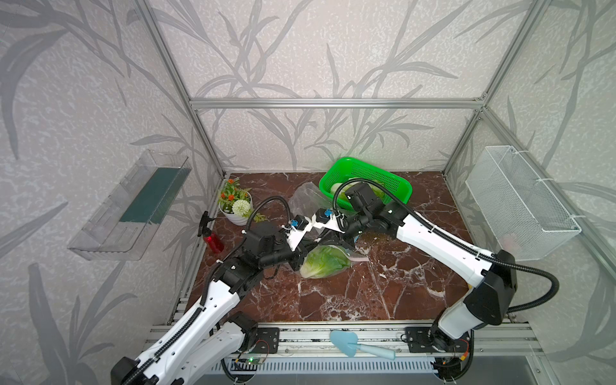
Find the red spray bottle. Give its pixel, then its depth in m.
(216, 245), 0.916 m
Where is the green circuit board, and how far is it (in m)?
(249, 361), 0.716 m
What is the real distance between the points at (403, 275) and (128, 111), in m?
1.050
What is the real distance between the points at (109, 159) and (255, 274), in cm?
50.3
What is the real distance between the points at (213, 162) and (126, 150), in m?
0.470
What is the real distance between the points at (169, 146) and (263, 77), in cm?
43.7
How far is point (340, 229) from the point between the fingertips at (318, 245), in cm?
12.7
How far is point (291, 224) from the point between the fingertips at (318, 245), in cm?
15.1
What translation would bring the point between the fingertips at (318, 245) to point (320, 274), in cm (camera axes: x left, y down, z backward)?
-0.6, 12.0, -9.3
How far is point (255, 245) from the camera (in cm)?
53.4
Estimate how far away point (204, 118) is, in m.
1.023
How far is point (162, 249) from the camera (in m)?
0.840
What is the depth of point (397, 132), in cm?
109.8
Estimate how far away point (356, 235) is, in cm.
64.6
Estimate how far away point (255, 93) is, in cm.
94.4
